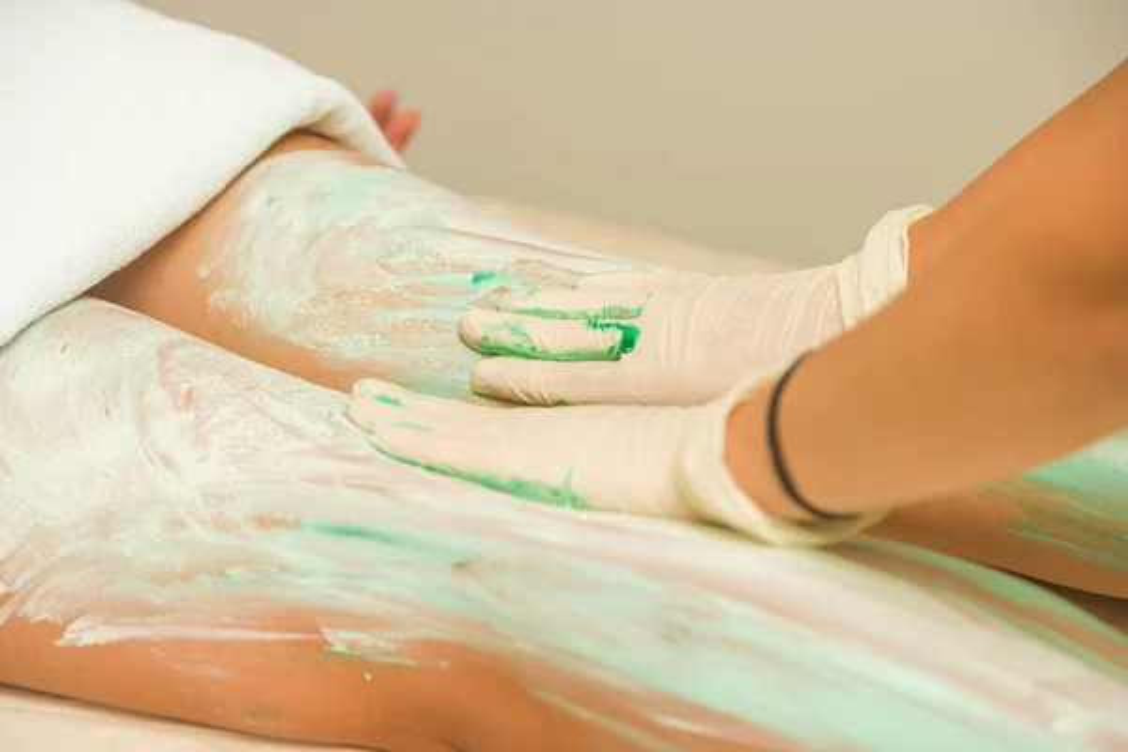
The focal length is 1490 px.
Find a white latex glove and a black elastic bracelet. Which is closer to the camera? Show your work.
White latex glove: at (583, 455), depth ≈ 62.1 cm
Black elastic bracelet: at (781, 454), depth ≈ 55.4 cm
Comparison: 55.4 < 62.1
Answer: black elastic bracelet
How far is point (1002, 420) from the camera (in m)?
0.500
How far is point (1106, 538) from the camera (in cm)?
63.0
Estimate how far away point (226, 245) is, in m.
0.775
